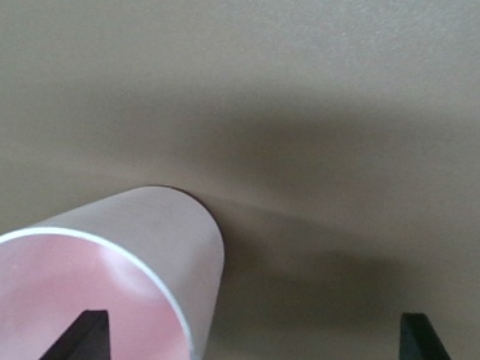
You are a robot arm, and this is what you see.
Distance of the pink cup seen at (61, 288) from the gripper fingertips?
8.3cm
